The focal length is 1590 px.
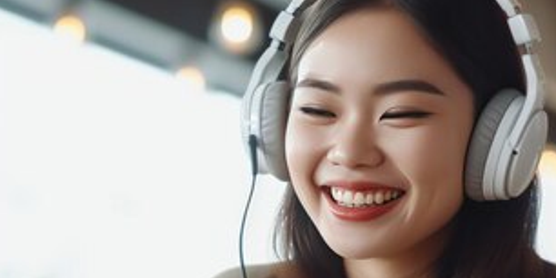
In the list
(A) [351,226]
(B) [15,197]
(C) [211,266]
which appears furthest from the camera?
(C) [211,266]

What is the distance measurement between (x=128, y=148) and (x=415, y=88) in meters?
7.55

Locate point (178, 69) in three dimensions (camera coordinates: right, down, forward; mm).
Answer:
(-465, -325, 7482)

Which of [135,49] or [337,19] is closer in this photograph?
[337,19]

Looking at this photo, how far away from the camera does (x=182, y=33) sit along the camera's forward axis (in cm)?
887

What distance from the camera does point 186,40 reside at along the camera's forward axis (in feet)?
29.6

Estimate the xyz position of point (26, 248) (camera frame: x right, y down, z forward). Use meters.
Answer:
(-1.27, 0.55, 7.97)

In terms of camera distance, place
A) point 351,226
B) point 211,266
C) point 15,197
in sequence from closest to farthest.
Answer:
point 351,226, point 15,197, point 211,266

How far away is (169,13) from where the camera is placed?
8.70 meters

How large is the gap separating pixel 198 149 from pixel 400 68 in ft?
27.1

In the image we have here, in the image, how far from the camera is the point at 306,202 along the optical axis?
1.32 metres

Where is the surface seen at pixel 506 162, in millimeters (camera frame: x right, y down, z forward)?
(184, 19, 1306)

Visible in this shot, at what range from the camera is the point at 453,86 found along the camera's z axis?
51.5 inches

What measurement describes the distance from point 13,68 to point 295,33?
6669 millimetres

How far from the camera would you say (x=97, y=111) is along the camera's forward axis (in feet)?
28.0

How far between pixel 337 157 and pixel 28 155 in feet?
22.5

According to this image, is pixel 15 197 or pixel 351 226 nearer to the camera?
pixel 351 226

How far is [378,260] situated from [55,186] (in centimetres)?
693

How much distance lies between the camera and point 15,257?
787cm

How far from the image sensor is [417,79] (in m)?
1.28

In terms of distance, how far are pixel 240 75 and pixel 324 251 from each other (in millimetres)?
8653

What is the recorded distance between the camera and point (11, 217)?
7.84 metres
